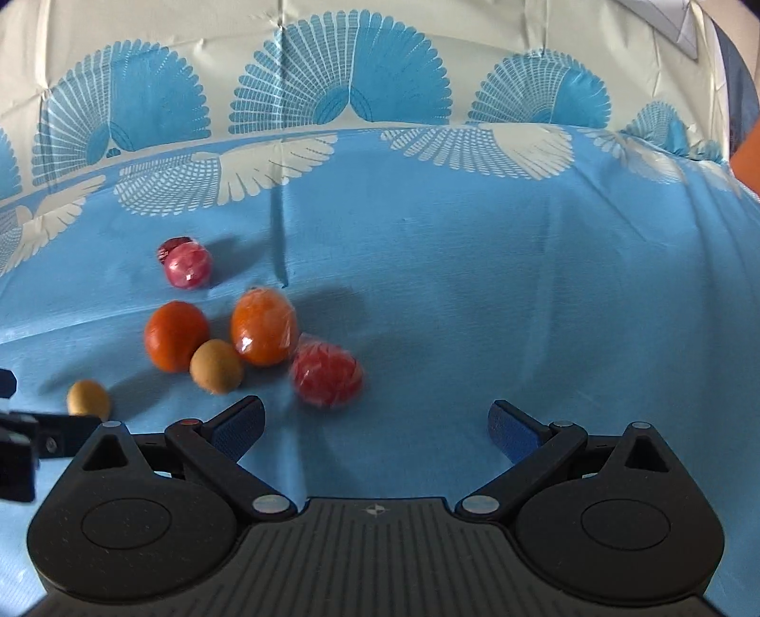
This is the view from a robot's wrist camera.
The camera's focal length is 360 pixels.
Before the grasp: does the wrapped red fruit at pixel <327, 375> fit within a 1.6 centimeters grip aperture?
no
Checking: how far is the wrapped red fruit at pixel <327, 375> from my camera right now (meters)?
roughly 0.145 meters
